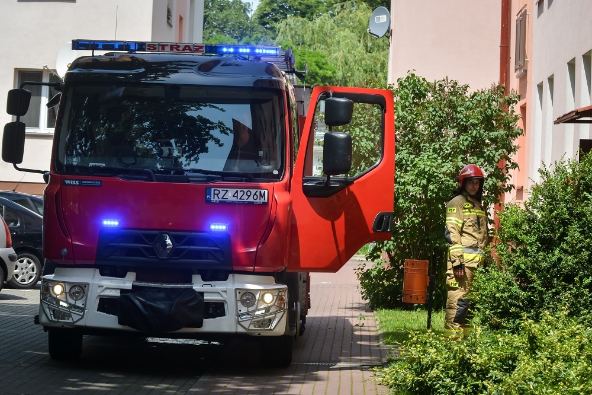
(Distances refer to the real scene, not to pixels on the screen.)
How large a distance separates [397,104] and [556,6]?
404cm

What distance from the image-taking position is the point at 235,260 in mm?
7906

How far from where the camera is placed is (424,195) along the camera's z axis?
508 inches

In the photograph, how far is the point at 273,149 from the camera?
812cm

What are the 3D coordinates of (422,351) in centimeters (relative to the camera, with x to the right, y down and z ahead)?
(93, 112, 643)

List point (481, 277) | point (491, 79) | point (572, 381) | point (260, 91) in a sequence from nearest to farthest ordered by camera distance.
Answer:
point (572, 381) < point (481, 277) < point (260, 91) < point (491, 79)

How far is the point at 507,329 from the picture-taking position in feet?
21.7

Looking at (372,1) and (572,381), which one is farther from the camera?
(372,1)

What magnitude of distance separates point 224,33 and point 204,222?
52179mm

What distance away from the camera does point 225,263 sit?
7.87 metres

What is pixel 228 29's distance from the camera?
58.5 m

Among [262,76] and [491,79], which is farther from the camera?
[491,79]

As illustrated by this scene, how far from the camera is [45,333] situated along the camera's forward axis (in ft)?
36.0

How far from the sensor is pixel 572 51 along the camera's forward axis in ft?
45.1

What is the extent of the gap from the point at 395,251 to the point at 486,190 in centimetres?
170

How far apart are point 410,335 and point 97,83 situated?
3.78 m

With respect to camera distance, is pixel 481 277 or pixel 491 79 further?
pixel 491 79

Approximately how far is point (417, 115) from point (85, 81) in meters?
6.26

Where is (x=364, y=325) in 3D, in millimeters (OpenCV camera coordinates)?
(984, 1820, 12586)

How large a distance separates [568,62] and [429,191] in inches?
142

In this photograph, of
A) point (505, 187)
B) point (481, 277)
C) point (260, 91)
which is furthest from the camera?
point (505, 187)

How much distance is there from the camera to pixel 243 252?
790cm

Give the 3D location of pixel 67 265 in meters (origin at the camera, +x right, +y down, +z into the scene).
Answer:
(-2.09, 0.62, 8.06)
